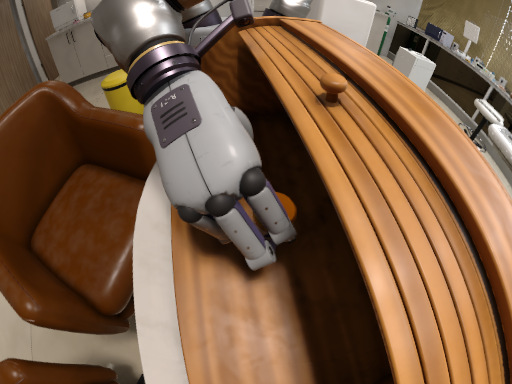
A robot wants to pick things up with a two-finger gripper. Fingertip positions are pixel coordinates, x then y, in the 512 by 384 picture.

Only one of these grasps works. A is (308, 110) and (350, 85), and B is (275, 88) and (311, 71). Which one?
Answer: A

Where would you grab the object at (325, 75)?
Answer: [[301, 92], [364, 101]]

